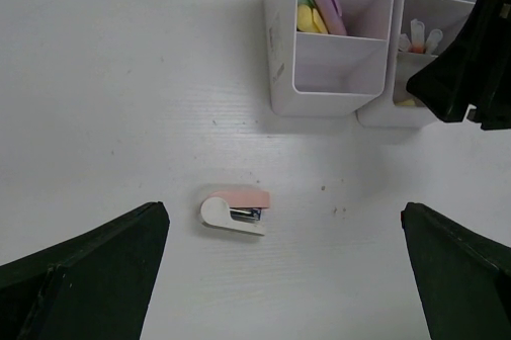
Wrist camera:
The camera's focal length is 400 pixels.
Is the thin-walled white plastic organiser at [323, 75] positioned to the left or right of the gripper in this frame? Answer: right
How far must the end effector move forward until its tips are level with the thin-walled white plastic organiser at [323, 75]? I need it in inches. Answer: 10
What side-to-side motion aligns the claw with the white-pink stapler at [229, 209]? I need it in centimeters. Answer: left: 6
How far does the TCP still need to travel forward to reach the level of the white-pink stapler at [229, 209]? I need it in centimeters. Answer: 11
